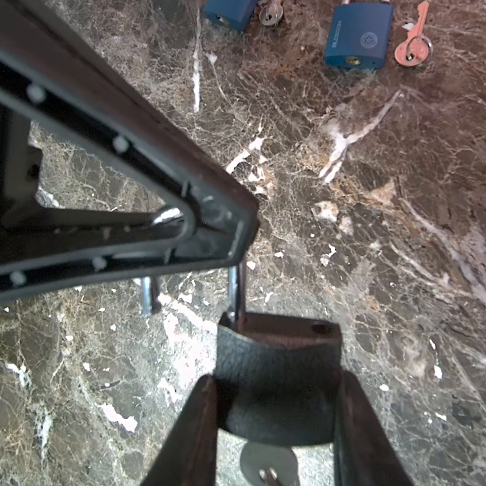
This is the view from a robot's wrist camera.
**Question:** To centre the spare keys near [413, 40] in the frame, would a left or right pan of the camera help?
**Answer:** right

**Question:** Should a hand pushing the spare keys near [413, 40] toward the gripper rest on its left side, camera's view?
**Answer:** no

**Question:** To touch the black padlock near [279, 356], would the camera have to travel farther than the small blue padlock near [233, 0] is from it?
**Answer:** no

